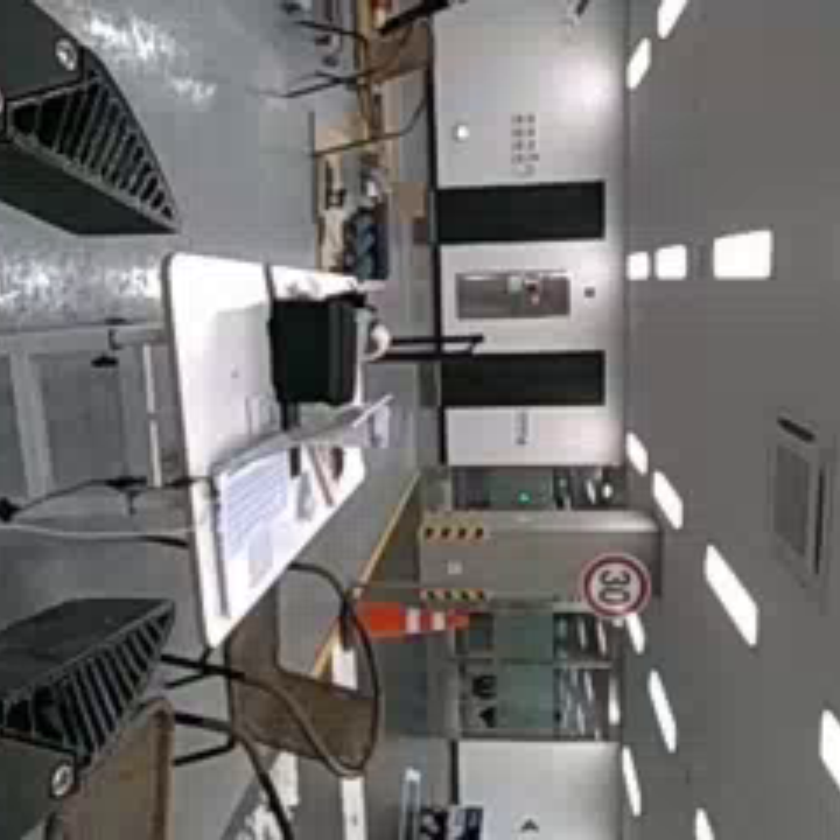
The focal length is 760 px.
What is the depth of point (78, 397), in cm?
203.3
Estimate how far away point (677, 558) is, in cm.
730.2
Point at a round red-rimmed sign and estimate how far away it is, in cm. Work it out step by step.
Position in the image: (614, 579)
Endpoints: (582, 586), (649, 586)
Apparent size = 649 - 582 = 67 px
Actual size ≈ 43.7 cm
Distance from the camera = focal length * actual size / apparent size = 760 * 43.7 / 67 = 495.7 cm
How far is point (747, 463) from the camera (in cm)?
514.6
